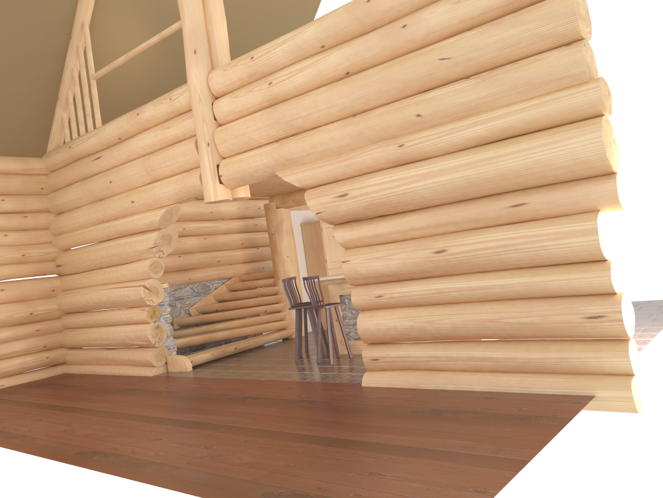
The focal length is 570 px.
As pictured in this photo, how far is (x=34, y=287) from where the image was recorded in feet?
37.2

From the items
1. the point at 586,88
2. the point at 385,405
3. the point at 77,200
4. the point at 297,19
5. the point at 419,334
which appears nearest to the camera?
the point at 586,88

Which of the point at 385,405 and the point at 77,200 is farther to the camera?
the point at 77,200

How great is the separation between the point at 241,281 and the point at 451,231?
25.3 feet

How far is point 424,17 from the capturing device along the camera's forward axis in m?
6.09

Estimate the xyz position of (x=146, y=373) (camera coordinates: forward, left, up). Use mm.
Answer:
(9766, 3155, -2109)

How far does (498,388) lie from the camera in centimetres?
570

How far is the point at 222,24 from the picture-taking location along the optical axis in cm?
870

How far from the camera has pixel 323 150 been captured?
705cm

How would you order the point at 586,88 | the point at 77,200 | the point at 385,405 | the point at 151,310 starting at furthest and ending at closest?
the point at 77,200 → the point at 151,310 → the point at 385,405 → the point at 586,88

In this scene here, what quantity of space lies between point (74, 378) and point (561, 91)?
955cm

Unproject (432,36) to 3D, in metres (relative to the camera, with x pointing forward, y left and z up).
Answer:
(6.12, -1.07, 2.26)

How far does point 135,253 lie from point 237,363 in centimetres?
260

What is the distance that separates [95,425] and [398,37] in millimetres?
5591

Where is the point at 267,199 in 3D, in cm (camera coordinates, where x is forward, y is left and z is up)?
(1402, 157, 121)

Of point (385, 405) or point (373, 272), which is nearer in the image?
point (385, 405)

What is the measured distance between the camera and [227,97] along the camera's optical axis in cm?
812

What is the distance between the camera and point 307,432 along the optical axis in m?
5.22

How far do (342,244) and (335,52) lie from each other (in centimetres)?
231

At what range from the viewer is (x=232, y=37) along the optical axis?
13.3 m

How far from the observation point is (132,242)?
32.7ft

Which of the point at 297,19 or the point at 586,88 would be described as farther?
the point at 297,19

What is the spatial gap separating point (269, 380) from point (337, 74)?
4.13 m
